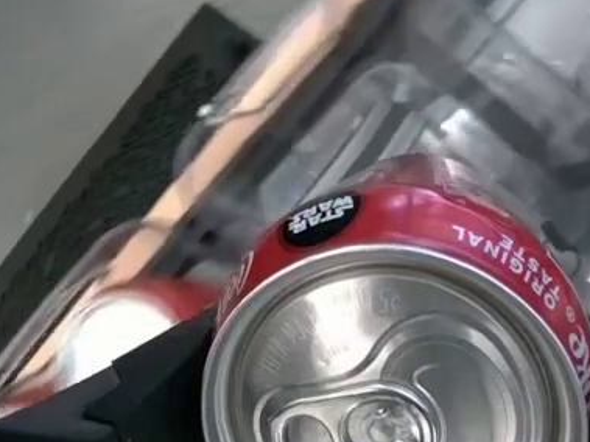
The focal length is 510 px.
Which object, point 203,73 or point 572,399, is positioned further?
point 203,73

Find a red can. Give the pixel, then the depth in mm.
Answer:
[403,380], 77 mm

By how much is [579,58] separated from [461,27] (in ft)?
0.272

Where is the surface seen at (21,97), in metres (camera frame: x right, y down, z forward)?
(-0.689, -0.311, 1.358)

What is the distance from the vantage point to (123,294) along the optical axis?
224mm

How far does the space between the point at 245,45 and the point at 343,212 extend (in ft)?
1.976

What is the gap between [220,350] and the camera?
0.080 m

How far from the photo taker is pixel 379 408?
0.253 ft

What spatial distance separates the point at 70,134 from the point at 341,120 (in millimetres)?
1142

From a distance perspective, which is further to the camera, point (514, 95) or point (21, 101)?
point (21, 101)

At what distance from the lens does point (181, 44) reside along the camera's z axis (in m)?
0.659

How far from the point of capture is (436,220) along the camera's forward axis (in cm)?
7.7

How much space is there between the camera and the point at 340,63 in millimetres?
342

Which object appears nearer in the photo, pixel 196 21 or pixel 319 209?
pixel 319 209

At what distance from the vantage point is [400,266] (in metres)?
0.074

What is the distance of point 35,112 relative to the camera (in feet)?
4.415

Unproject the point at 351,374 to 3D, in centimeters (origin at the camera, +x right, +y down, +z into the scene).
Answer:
(0.9, 2.4, 7.8)

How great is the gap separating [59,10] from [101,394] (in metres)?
1.523
